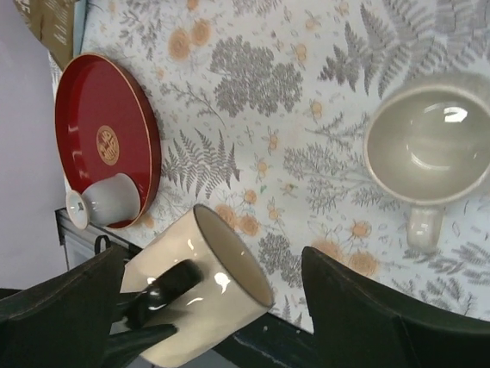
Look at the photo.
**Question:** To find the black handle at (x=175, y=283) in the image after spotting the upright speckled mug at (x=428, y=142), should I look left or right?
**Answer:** left

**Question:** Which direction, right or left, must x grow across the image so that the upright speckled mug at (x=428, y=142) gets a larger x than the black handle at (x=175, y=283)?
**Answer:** right

